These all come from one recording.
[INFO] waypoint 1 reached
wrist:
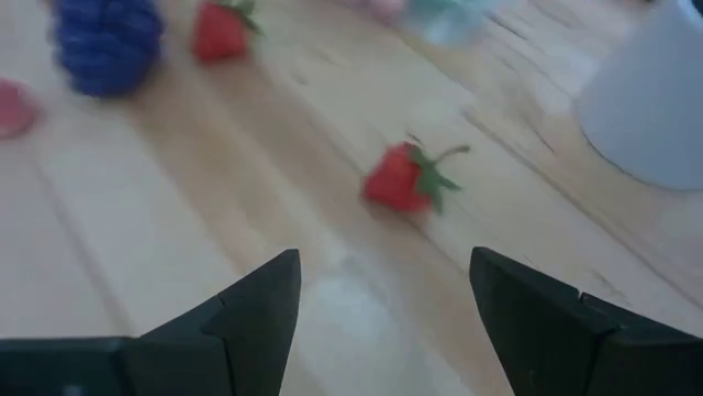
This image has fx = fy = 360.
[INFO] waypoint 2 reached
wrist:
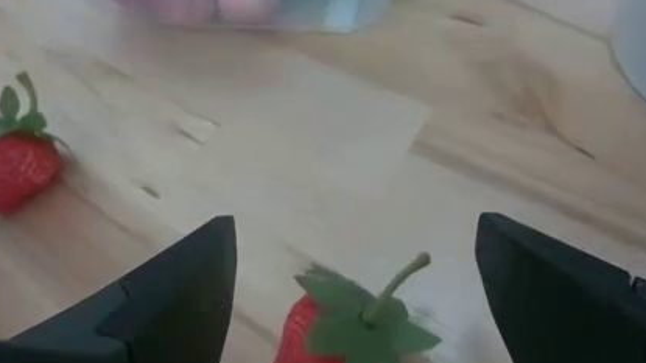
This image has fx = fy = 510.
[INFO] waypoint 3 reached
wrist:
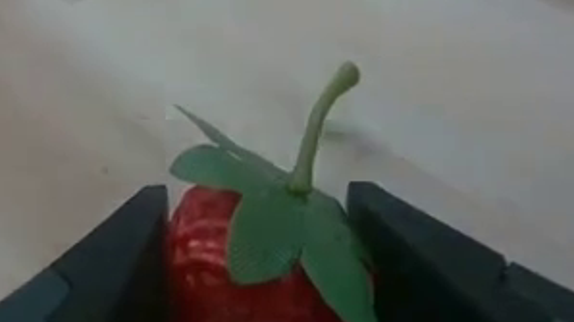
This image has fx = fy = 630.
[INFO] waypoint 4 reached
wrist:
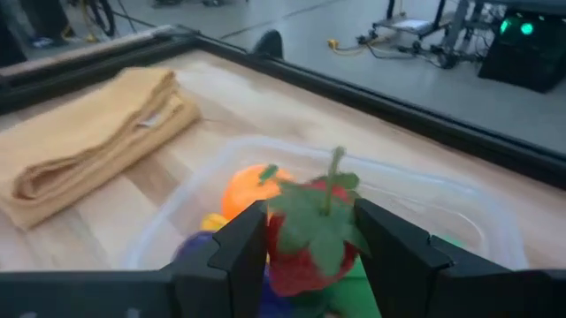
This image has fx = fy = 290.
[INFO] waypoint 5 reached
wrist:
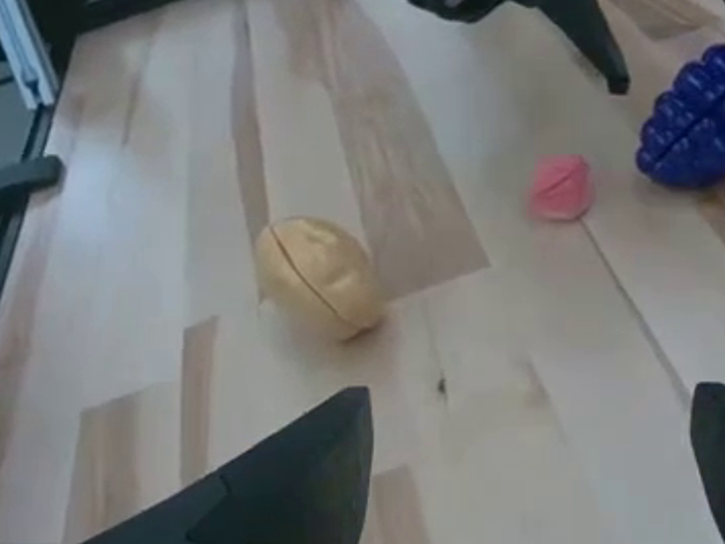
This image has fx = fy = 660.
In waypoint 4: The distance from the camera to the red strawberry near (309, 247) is 8.9 cm.
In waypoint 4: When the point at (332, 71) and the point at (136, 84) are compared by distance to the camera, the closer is the point at (136, 84).
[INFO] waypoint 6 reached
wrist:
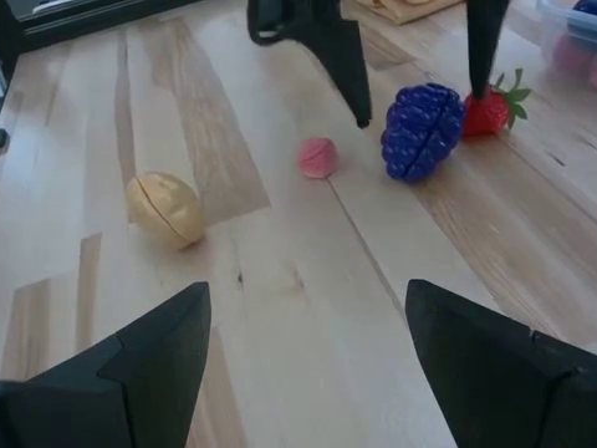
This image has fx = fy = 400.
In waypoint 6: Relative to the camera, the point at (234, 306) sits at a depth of 22.6 cm.
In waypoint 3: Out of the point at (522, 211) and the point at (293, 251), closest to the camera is the point at (293, 251).
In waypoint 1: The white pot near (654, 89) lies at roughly 17.8 cm from the camera.
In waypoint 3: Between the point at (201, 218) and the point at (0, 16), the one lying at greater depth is the point at (0, 16).
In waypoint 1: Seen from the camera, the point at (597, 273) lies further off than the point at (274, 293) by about 9.4 cm.
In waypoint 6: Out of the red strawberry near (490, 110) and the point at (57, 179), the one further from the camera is the point at (57, 179).
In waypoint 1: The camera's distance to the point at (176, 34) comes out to 23.1 cm.
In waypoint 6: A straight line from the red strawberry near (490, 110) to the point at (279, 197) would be 15.3 cm long.
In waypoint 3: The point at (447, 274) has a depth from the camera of 7.6 cm.
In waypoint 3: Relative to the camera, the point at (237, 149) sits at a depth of 12.2 cm.
